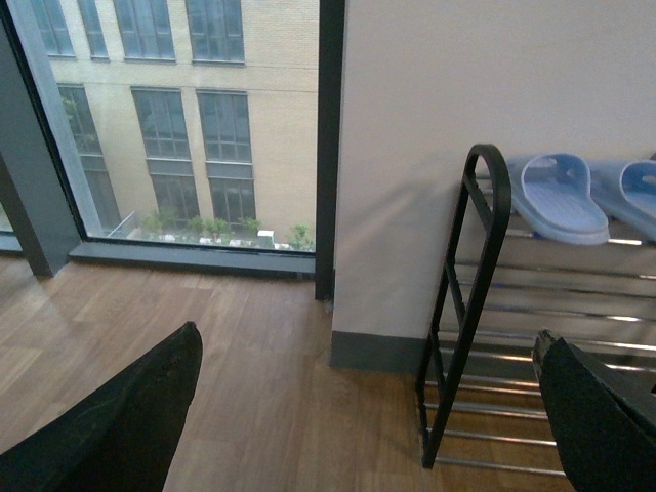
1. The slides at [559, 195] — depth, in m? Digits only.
0.510
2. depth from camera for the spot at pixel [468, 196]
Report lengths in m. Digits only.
0.589
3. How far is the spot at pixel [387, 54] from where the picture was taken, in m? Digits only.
0.541
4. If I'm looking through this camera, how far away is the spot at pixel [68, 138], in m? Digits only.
1.144
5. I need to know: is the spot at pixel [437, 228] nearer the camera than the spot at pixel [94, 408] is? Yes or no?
no
